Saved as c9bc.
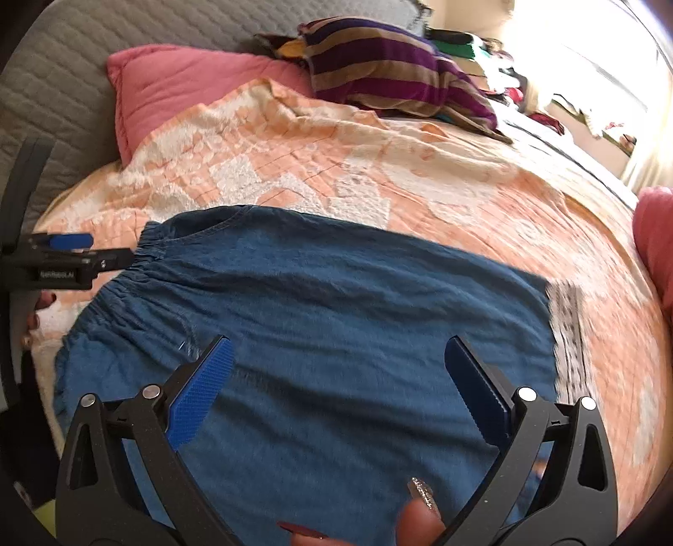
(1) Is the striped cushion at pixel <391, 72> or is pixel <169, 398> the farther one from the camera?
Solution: striped cushion at pixel <391, 72>
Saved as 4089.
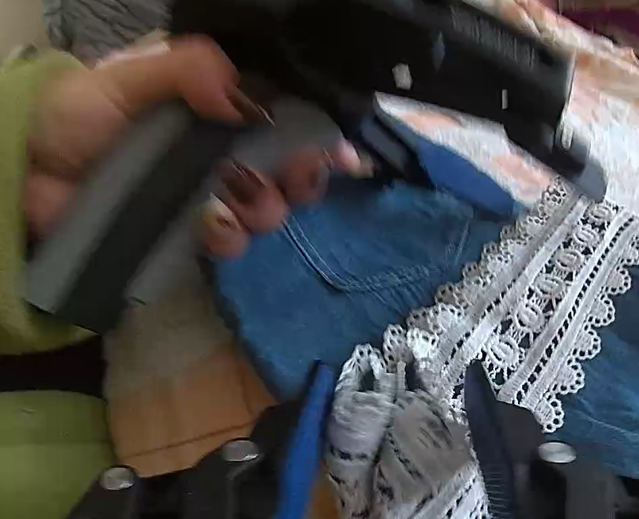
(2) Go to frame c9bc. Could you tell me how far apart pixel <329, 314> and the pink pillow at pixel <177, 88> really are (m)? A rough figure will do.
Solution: 0.53
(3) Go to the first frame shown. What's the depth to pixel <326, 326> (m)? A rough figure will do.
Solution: 0.19
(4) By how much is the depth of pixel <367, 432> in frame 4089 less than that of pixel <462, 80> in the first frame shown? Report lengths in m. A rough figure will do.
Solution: 0.38
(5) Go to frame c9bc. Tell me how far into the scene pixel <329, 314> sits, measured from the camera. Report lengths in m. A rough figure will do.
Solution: 0.20
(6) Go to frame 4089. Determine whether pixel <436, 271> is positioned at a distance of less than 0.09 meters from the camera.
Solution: no
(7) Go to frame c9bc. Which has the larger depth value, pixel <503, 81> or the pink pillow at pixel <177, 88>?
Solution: pixel <503, 81>
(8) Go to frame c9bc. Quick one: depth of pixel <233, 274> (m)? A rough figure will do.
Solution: 0.21
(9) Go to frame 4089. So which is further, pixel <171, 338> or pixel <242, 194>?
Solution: pixel <171, 338>
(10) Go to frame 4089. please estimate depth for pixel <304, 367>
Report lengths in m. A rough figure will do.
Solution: 0.16
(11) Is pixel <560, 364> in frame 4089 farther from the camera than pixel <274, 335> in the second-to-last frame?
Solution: no
